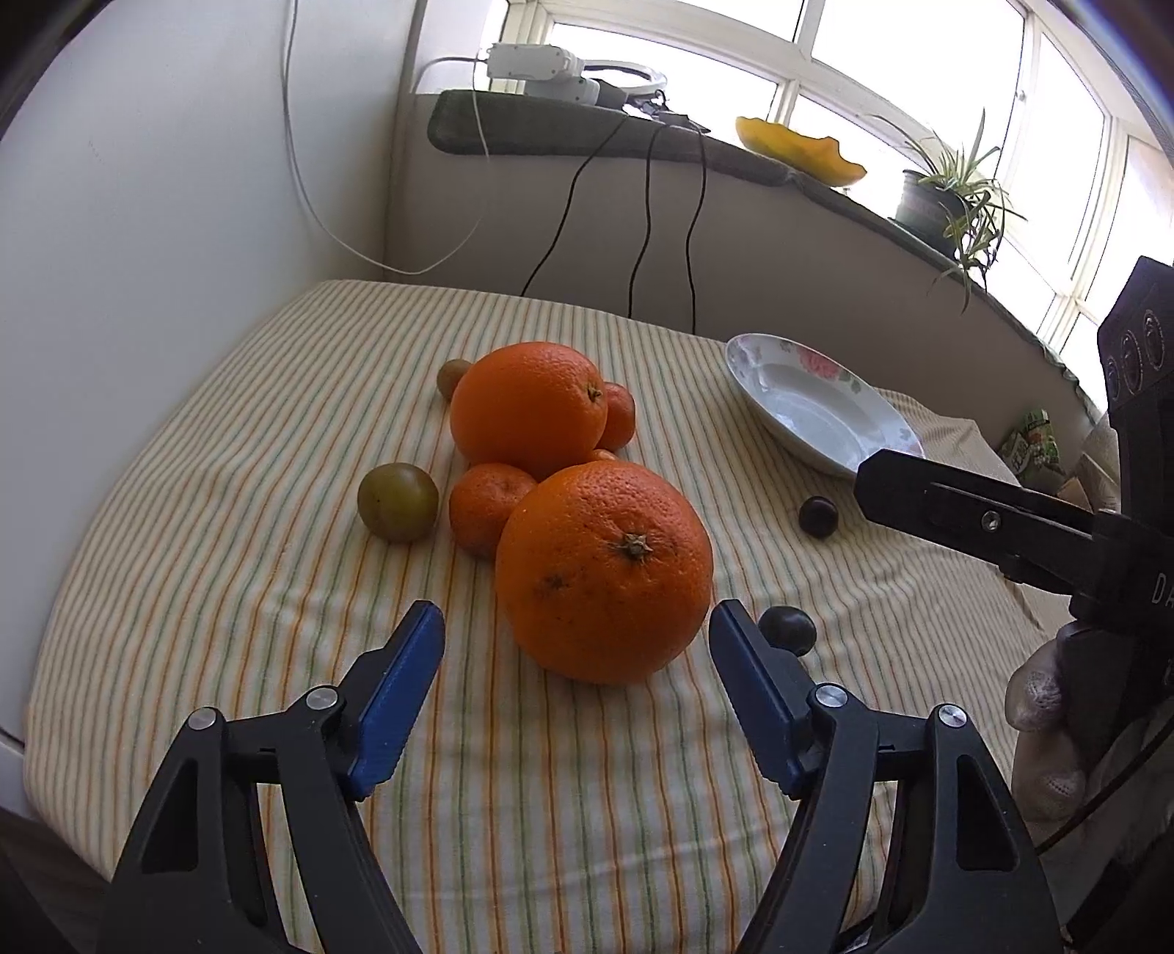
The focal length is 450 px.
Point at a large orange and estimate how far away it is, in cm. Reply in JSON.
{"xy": [605, 558], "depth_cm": 12.1}
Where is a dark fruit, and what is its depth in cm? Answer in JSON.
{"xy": [789, 627], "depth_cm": 15.9}
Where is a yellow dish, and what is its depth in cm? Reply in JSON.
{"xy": [772, 140], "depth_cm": 39.4}
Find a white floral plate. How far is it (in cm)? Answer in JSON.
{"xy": [825, 415], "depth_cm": 32.2}
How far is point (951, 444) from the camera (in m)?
0.373
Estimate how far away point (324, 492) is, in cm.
18.1
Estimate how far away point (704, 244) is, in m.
0.464
